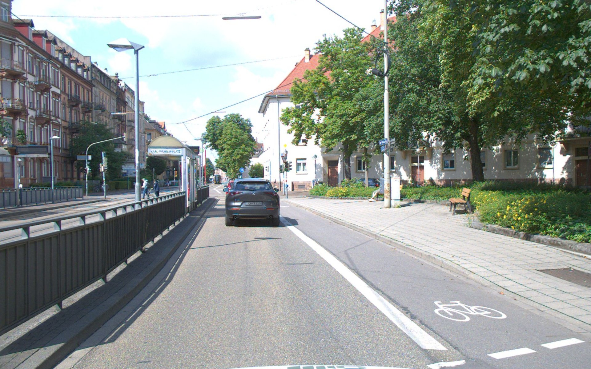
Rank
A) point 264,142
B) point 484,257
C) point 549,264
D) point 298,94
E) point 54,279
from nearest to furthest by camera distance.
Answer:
point 54,279 < point 549,264 < point 484,257 < point 298,94 < point 264,142

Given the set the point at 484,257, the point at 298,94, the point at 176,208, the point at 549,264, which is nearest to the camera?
the point at 549,264

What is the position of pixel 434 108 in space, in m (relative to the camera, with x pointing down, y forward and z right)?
(-3.28, 23.41, 6.30)

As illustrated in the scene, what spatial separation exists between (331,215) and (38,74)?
50.6m

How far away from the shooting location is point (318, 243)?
1199 centimetres

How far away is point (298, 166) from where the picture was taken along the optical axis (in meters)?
55.5

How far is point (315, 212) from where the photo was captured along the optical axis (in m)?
23.1

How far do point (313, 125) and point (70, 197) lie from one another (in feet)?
72.0

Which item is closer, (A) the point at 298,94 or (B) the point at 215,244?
(B) the point at 215,244

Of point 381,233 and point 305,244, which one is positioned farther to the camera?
point 381,233

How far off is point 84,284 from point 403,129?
24.6 m

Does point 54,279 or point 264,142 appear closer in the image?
point 54,279

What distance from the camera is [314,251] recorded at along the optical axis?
10.6 metres

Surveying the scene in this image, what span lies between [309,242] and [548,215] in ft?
17.6

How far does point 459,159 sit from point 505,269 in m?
40.6

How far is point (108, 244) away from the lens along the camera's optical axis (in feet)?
22.6

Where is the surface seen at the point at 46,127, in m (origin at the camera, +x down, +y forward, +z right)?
(-6.13, 59.00, -30.15)

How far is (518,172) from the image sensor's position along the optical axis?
4288 cm

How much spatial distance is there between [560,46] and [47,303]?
825cm

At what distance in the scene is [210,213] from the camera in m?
22.9

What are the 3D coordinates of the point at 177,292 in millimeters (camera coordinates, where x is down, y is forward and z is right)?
(1444, 6772, -1671)

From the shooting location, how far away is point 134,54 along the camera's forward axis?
9.87 metres

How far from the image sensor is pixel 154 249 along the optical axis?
32.9 feet
